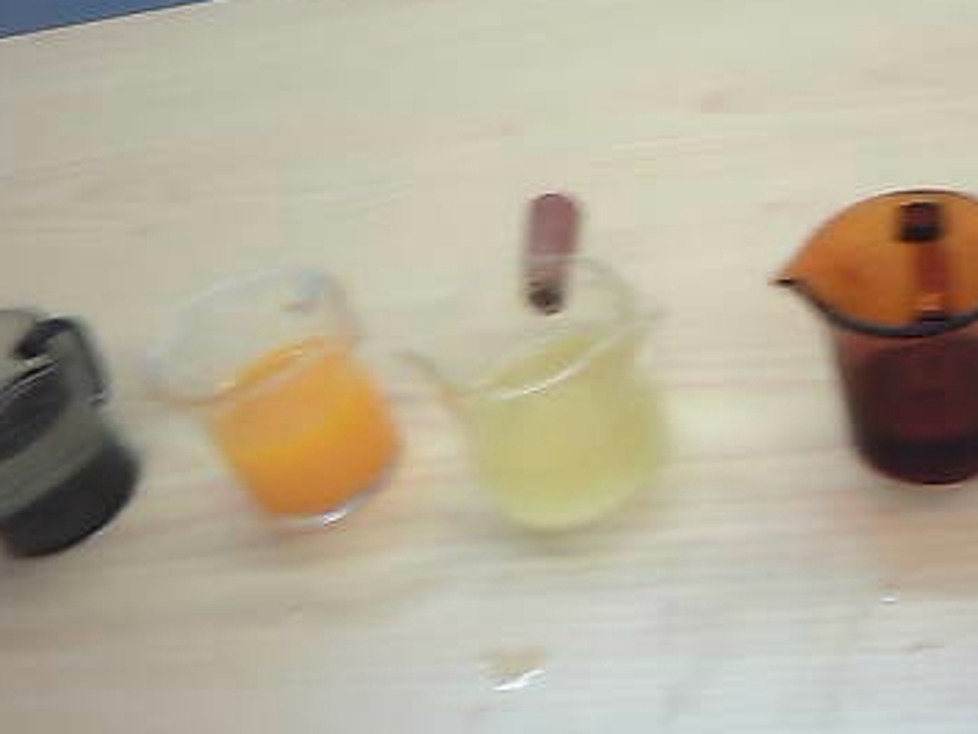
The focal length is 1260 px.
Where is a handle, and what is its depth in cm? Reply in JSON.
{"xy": [59, 339], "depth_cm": 41.7}
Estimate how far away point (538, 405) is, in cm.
34.9
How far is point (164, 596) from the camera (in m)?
0.385
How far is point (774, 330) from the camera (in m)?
0.410
